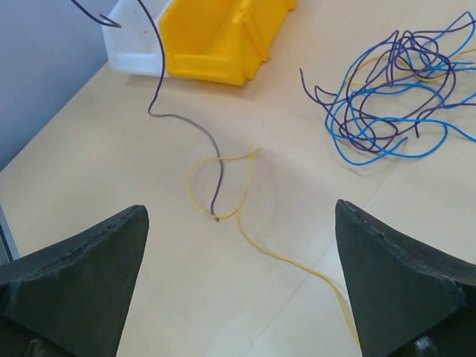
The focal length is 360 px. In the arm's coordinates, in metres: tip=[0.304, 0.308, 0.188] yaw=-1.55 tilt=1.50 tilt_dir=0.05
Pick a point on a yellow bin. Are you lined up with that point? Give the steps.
Yellow bin: pixel (221, 21)
Going straight down, the gripper lands at: (329, 303)
Offset right in the image ≈ -0.095 m
Offset up in the image ≈ 0.384 m
Image right, in the arm's axes = (cos(yaw), sin(yaw)) = (cos(-1.55), sin(-1.55)) = (0.021, -1.000)
Image up, in the arm's axes = (-sin(yaw), cos(yaw)) = (1.000, 0.021)
Move = offset right × image right + offset up × image up = -0.095 × (0.021, -1.000) + 0.384 × (1.000, 0.021) = (0.382, 0.103) m
New position = tip + move = (0.304, 0.308) + (0.382, 0.103) = (0.686, 0.411) m
Length of the move = √(0.382² + 0.103²) = 0.396 m
Lined up (within 0.02 m)? 0.396 ≥ 0.02, so no
